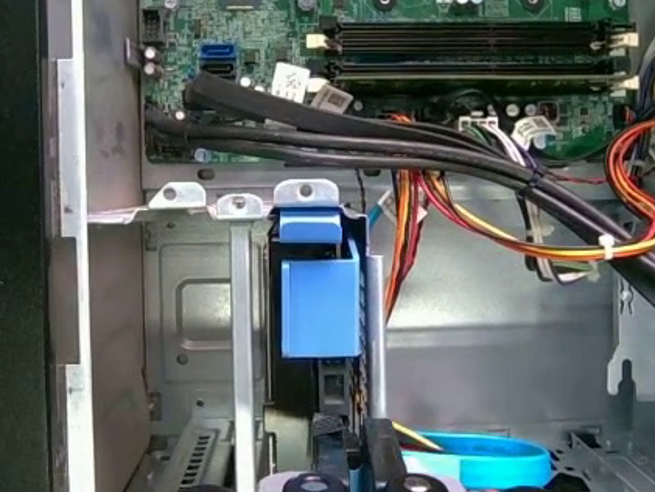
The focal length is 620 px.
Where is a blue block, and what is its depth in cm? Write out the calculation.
Pixel: (319, 310)
Edge pixels: (320, 260), (320, 357)
Size in the image = 357 - 260 = 97 px
Real size ≈ 2.6 cm
Depth = focal length · real size / size in the image = 620 · 2.6 / 97 = 16.6 cm
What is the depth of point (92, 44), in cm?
23.3
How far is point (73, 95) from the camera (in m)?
0.152
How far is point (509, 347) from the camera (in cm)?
32.5
